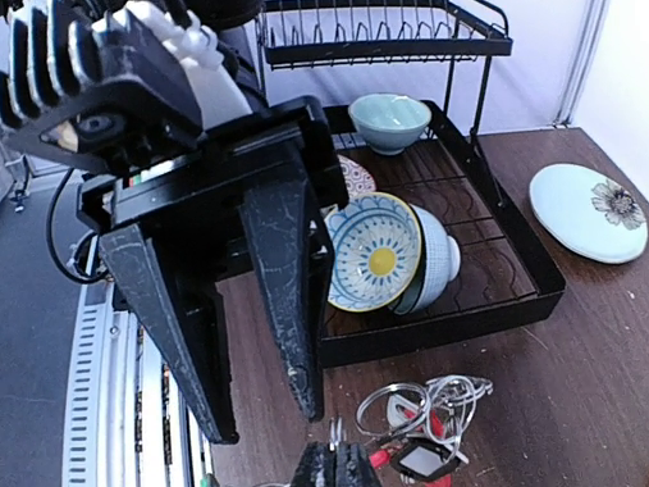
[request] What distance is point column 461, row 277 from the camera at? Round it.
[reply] Approx. 47 centimeters.
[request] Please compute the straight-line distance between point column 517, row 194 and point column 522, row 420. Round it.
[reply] Approx. 34 centimeters.
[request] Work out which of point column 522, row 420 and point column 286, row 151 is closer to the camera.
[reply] Point column 286, row 151.
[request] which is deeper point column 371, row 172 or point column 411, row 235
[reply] Point column 371, row 172.
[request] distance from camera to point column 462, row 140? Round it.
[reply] Approx. 59 centimeters.
